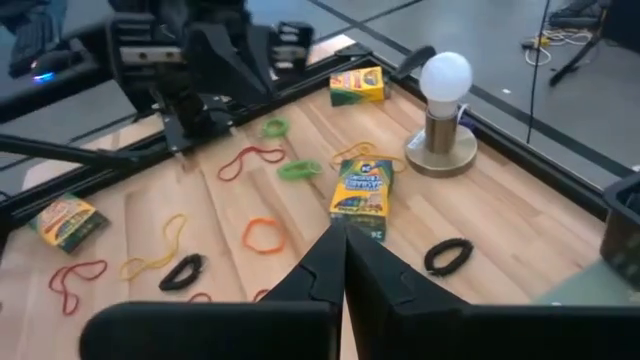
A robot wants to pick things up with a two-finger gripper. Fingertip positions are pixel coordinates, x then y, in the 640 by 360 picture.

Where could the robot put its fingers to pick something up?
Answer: [[331, 194], [397, 198]]

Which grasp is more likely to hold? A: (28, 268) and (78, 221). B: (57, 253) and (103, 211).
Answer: B

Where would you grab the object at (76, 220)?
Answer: [[49, 249], [95, 206]]

